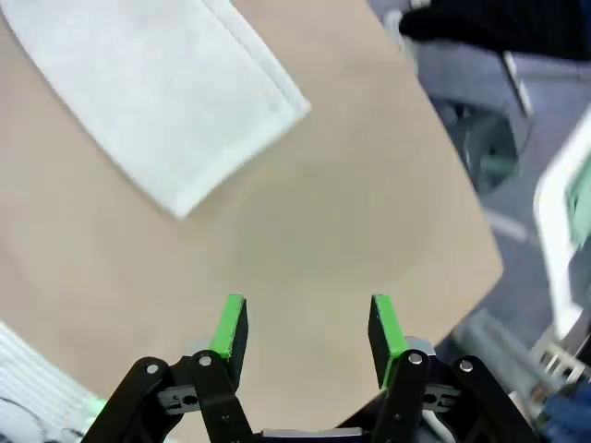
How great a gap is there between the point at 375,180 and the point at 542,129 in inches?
76.53

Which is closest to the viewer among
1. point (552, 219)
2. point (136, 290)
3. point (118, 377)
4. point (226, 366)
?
point (226, 366)

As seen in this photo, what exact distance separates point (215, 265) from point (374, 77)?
0.904 ft

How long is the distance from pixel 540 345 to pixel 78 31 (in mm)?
3486

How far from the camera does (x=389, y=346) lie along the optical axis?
11.0 cm

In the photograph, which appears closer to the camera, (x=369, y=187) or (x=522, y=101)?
(x=369, y=187)

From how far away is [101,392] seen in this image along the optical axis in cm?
36.6

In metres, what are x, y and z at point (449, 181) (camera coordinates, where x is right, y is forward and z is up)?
(0.204, 0.418, 0.064)

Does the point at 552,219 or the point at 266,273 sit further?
the point at 552,219

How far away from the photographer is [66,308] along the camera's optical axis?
0.32 metres

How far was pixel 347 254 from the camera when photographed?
404 millimetres

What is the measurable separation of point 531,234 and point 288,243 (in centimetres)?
73.9

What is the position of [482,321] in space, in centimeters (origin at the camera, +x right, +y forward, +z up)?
(108.6, 171.3, -54.5)

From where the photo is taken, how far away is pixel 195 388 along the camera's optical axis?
0.09 m

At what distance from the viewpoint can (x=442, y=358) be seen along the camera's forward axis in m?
1.89

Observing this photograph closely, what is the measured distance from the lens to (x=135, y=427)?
0.253ft

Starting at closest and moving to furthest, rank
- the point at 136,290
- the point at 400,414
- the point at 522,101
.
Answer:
the point at 400,414
the point at 136,290
the point at 522,101

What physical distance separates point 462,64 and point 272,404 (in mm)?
1601

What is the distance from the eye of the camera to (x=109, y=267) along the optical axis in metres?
0.33

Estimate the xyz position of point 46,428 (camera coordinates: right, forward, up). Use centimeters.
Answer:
(-57.4, 50.4, -45.7)

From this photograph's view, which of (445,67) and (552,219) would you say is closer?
(552,219)

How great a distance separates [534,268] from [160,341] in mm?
2409

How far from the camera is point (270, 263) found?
378 mm
